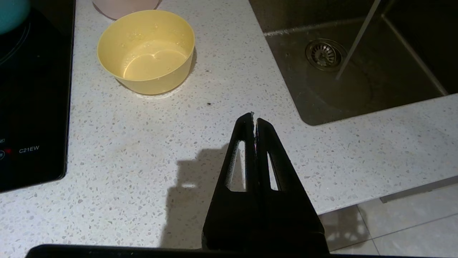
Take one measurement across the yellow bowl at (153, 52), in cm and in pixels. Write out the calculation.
Real span ~ 12.7 cm
Opposite edges: (98, 43), (192, 59)
Span in the image = sqrt((192 - 98)**2 + (59 - 43)**2) = 95 px
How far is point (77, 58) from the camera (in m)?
0.35
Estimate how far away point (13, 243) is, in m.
0.23
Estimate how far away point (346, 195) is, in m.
0.26
